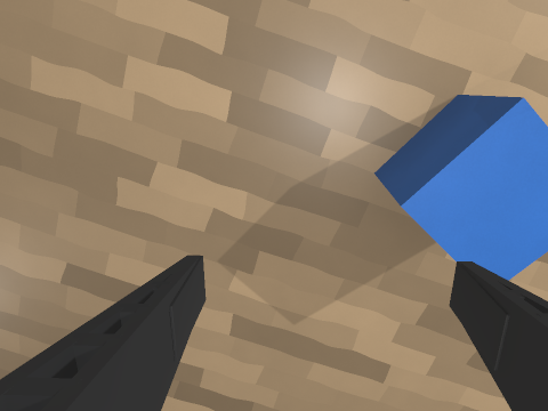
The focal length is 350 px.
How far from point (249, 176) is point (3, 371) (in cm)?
23.1

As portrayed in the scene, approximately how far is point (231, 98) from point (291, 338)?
6.13 inches

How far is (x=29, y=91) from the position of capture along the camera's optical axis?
198 millimetres

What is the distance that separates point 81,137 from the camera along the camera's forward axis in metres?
0.203

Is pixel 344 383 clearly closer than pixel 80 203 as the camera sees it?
No

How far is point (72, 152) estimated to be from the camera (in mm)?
206

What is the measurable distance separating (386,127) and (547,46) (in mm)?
85

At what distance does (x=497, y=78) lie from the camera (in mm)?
174

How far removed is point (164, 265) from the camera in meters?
0.225

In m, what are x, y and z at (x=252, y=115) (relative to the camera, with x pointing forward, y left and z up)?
(0.191, 0.011, 0.048)

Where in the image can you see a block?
[491, 183]

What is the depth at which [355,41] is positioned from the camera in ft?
0.574

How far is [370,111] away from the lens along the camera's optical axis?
7.27 inches

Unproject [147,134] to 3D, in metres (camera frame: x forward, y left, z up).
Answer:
(0.199, 0.069, 0.039)

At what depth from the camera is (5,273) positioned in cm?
23.6

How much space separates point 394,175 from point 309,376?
155mm
